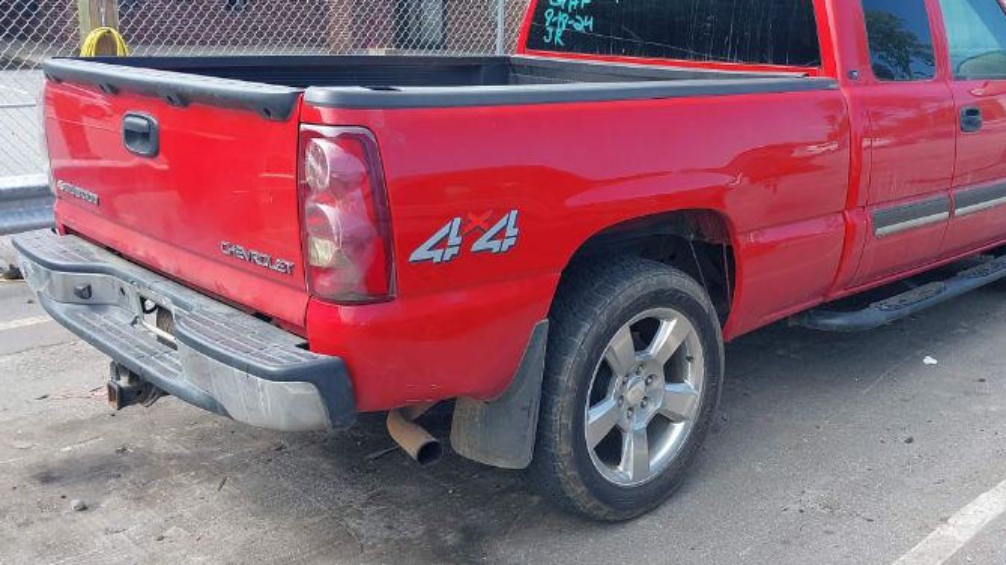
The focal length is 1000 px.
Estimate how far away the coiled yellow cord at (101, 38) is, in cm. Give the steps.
Endpoints: (79, 49), (129, 49)
Actual span ≈ 33.4 cm
Apparent span = 129 - 79 = 50 px
Distance = focal length * actual span / apparent span = 1000 * 33.4 / 50 = 668.0 cm
